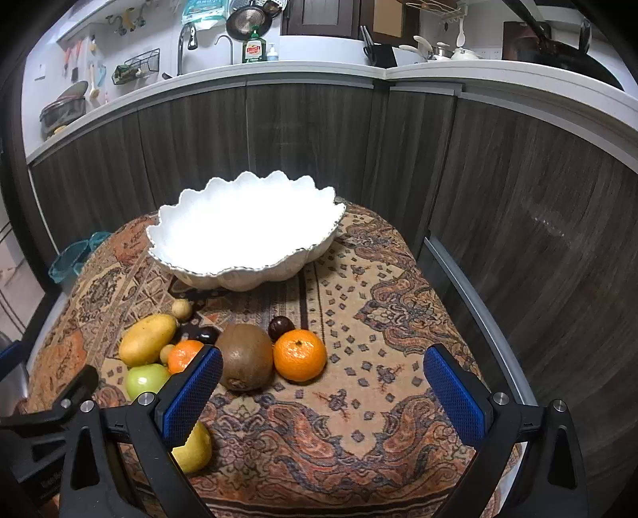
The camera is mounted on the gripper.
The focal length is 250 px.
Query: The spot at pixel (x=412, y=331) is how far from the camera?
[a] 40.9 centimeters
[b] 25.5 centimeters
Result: b
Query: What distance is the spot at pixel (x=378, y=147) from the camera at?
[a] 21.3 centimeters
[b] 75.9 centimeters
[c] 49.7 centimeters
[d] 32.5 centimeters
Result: b
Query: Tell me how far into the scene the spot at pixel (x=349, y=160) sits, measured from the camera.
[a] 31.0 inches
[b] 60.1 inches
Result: a
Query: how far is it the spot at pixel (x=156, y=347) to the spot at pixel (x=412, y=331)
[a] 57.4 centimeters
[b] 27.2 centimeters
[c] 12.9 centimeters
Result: b
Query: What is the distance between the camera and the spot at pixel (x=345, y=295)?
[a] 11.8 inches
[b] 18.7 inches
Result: a
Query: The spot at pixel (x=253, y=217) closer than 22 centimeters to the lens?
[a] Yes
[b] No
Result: b
